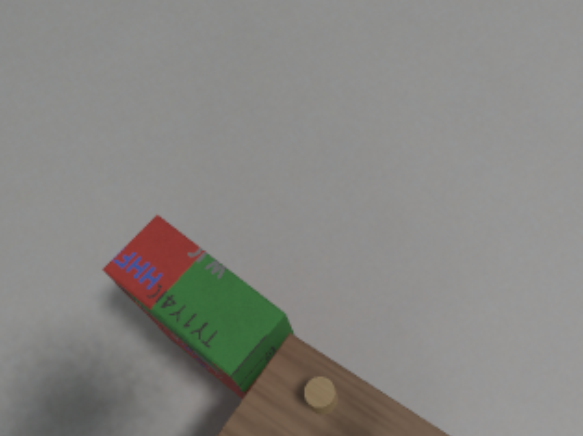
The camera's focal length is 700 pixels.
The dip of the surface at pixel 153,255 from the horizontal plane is 0 deg.
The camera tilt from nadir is 27 deg.
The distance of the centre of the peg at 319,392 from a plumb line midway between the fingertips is 2.9 centimetres.
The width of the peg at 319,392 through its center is 1.0 centimetres.
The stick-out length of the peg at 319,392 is 1.2 centimetres.
